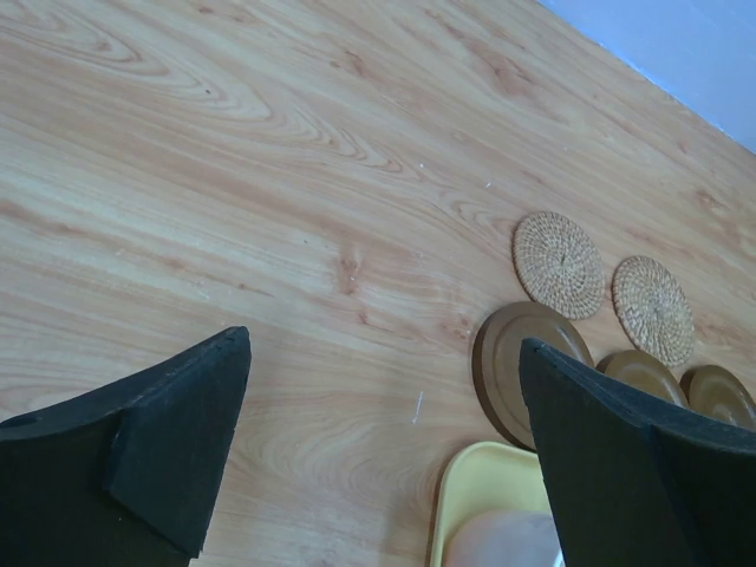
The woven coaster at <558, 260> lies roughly 28.5 cm from the fingertips.
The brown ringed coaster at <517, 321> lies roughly 21.4 cm from the fingertips.
